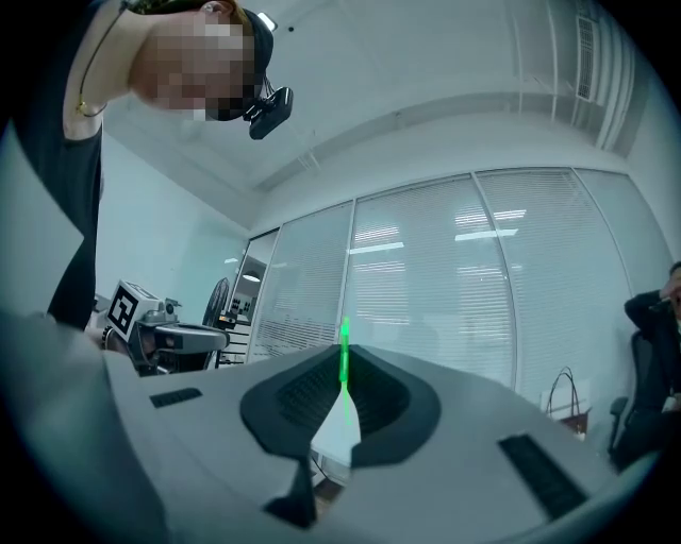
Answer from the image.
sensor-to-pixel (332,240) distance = 1.37 m
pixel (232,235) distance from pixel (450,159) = 2.74 m
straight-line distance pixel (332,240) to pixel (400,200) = 0.66 m
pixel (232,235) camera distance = 2.04 m
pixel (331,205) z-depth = 1.52 m
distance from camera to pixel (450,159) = 1.08 m
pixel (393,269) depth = 1.03 m
